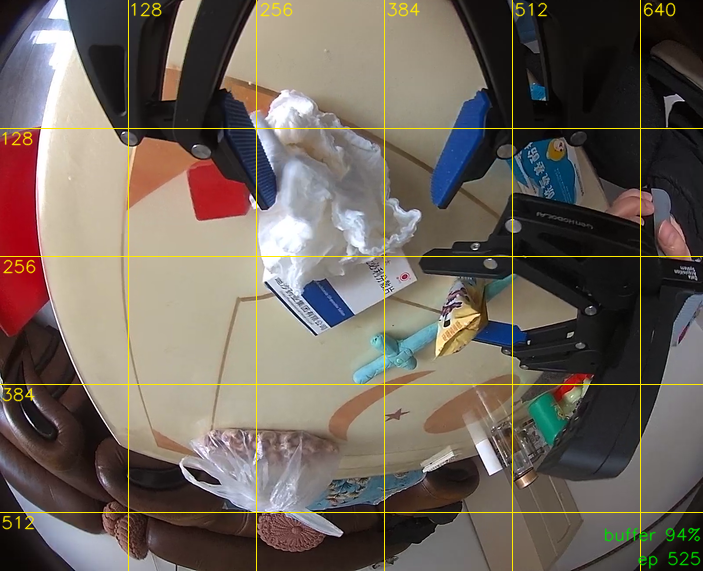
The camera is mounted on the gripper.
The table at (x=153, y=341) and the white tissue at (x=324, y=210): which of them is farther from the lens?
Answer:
the table
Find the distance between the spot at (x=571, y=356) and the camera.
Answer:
12.8 centimetres
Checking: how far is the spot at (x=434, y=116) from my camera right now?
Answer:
14.3 centimetres
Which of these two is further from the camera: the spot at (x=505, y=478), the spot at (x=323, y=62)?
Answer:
the spot at (x=505, y=478)
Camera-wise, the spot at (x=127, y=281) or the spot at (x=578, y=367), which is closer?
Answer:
the spot at (x=578, y=367)
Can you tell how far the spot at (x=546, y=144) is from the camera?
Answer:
13.9 centimetres
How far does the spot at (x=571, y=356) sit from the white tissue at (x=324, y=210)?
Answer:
17.5 centimetres
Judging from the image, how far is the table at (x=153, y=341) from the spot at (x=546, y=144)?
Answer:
36.2 centimetres
